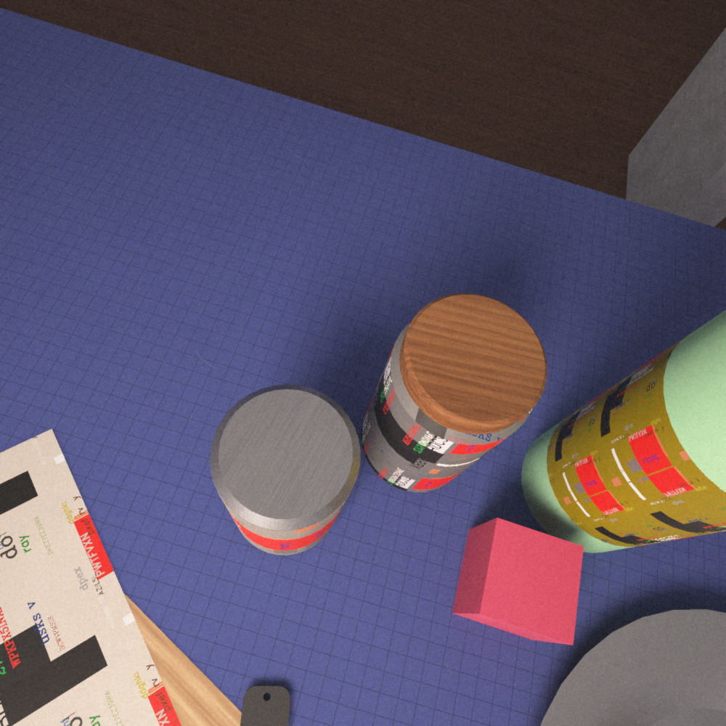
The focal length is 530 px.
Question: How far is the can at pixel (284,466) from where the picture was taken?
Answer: Approximately 230 mm.

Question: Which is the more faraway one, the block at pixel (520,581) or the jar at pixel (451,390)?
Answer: The block.

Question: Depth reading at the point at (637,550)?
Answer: Approximately 360 mm.

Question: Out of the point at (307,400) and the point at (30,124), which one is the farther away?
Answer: The point at (30,124).

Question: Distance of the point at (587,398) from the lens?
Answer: Approximately 403 mm.

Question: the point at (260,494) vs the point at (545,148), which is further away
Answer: The point at (545,148).

